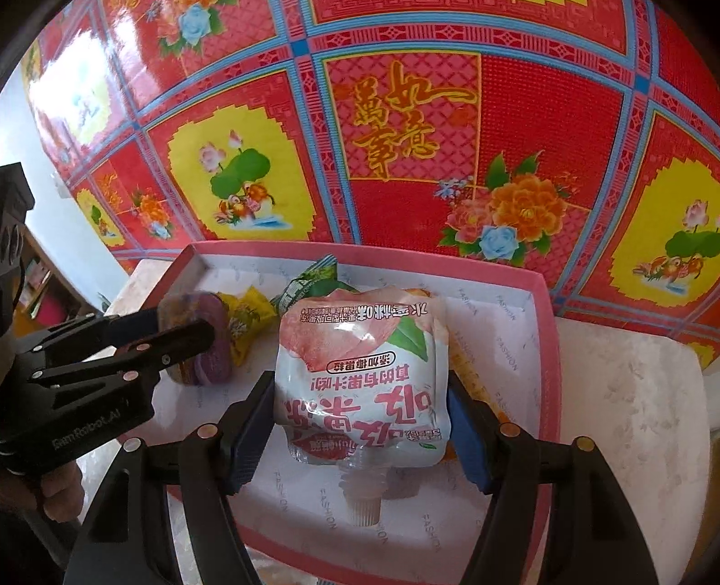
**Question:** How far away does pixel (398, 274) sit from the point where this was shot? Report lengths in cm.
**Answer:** 17.8cm

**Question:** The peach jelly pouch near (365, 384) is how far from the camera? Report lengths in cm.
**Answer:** 9.7cm

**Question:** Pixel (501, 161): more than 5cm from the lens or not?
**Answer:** yep

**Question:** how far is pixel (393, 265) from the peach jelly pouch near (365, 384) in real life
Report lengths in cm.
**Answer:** 9.4cm

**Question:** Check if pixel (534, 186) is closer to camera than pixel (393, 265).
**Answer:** yep

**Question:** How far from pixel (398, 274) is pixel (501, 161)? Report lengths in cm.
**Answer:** 9.6cm

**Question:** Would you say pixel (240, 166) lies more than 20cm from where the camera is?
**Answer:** nope

